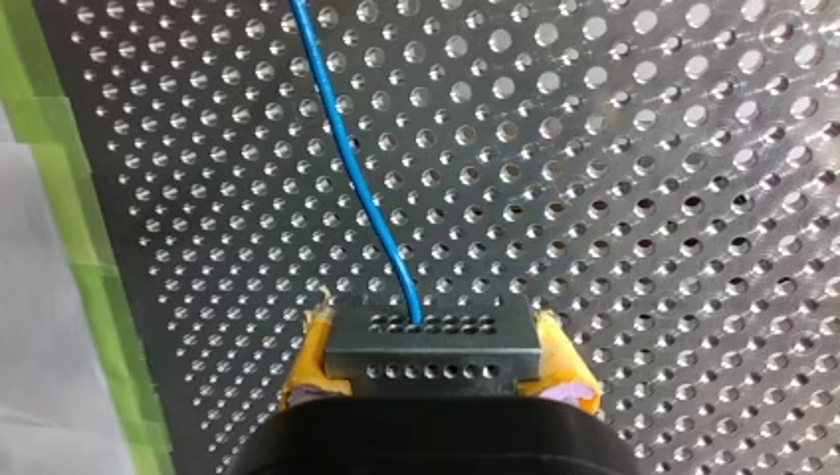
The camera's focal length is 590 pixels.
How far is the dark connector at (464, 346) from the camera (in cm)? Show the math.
True size ≈ 4.0 cm
Edges: (326, 345), (540, 348)
Apparent size = √((540 − 326)² + (348 − 345)²) = 214 px
Distance = focal length × true size ÷ apparent size = 590 × 4.0 ÷ 214 = 11.0 cm
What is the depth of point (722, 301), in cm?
28.3
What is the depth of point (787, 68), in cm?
23.7
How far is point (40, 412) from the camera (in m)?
0.486
